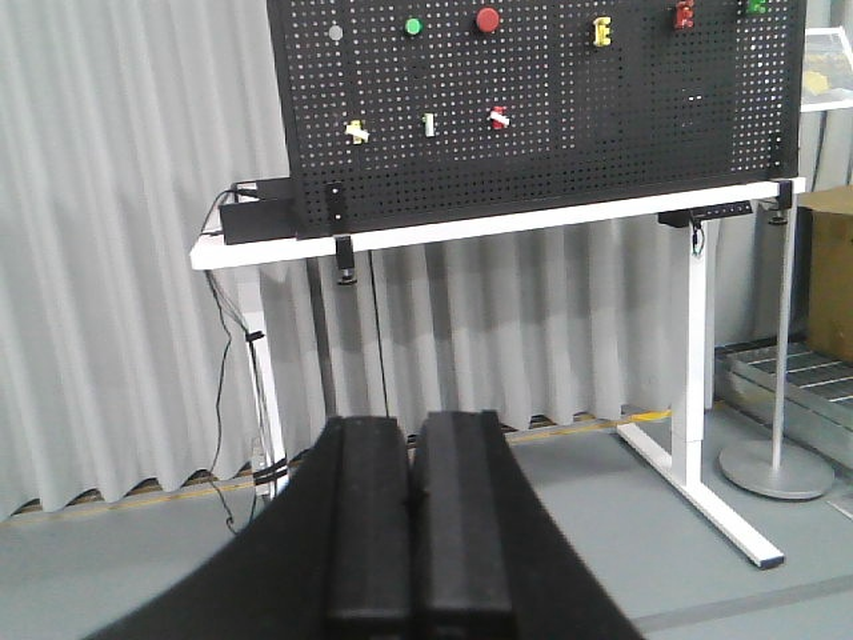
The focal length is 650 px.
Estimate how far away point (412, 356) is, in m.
2.00
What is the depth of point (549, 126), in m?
1.18
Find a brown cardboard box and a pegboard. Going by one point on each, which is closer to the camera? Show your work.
Brown cardboard box: pixel (831, 299), depth ~ 198.4 cm
Pegboard: pixel (668, 110), depth ~ 121.6 cm
Compare the depths: 121.6 < 198.4
Answer: pegboard
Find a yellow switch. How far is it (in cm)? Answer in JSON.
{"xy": [603, 23], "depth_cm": 113.1}
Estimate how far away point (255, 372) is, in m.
1.43
